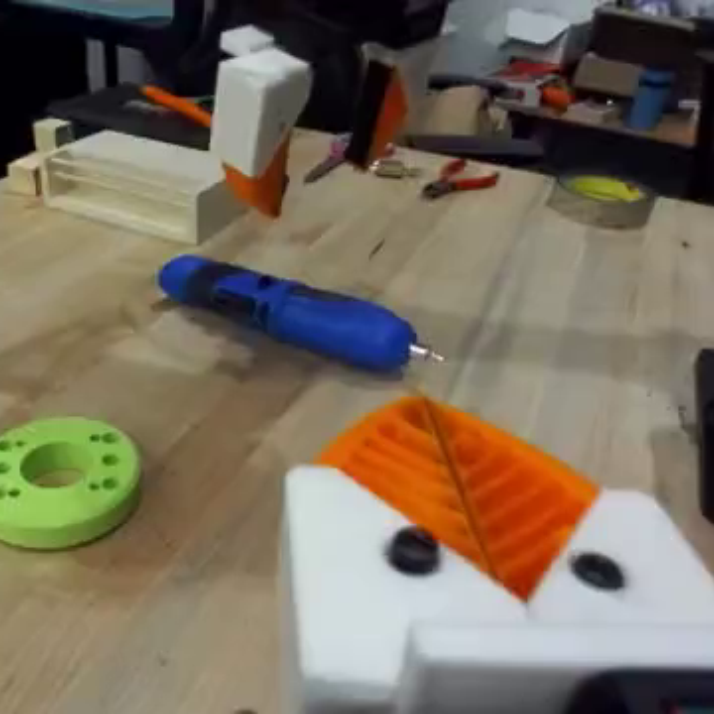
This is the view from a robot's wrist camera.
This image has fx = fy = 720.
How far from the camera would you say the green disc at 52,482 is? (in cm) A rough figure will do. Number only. 40
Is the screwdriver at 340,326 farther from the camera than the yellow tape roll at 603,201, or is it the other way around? yellow tape roll
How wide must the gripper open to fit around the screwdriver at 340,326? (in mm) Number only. 43
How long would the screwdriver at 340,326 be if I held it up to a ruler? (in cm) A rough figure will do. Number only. 22
